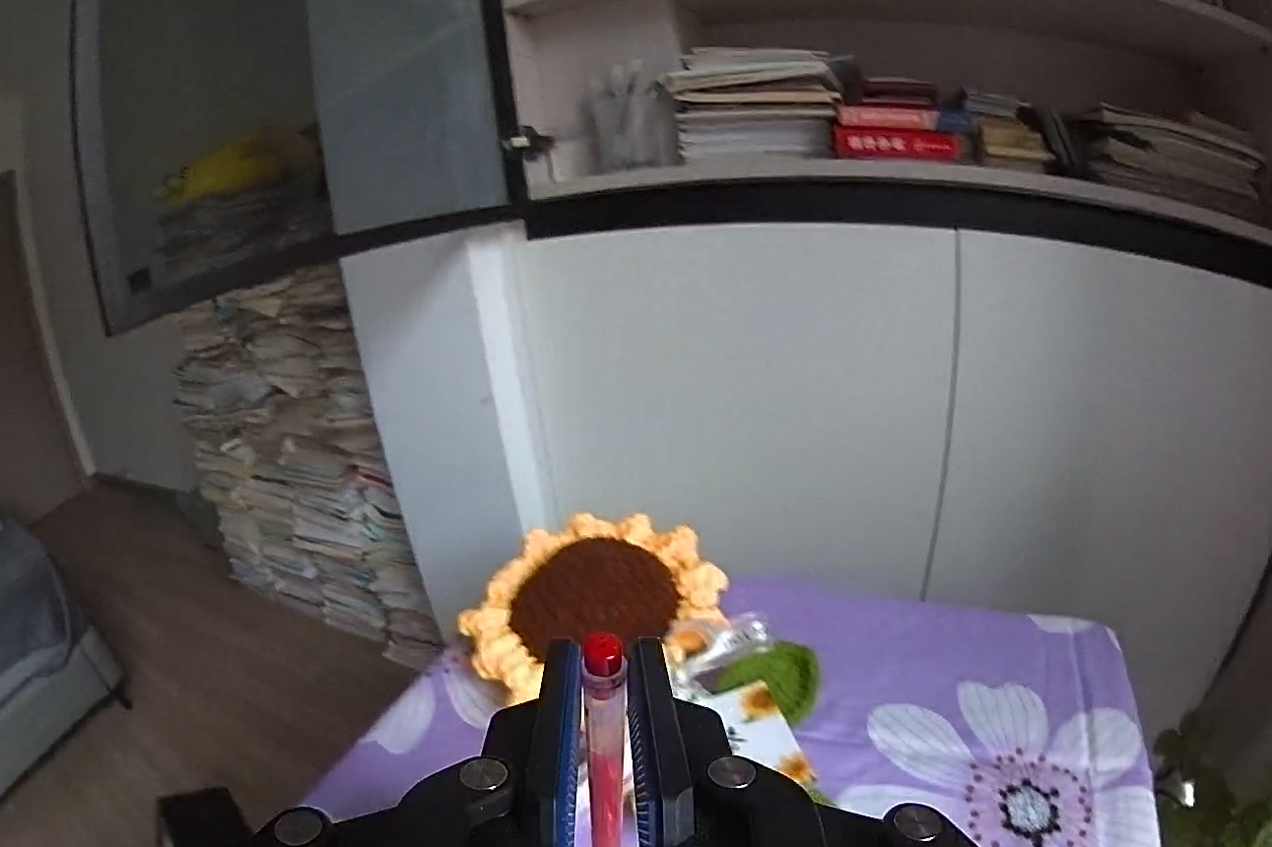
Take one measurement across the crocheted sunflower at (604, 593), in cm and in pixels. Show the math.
Physical size ≈ 21.0 cm
Opposite edges: (460, 630), (713, 566)
Size in the image = √((713 - 460)² + (630 - 566)²) = 261 px
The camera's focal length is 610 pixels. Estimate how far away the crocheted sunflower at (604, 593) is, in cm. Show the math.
Distance = focal length × physical size / size in the image = 610 × 21.0 / 261 = 49.1 cm
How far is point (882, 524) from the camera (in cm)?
68.8
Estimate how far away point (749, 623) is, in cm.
41.7
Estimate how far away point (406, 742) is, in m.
0.43
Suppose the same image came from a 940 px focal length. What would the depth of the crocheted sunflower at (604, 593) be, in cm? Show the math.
Distance = focal length × physical size / size in the image = 940 × 21.0 / 261 = 75.6 cm
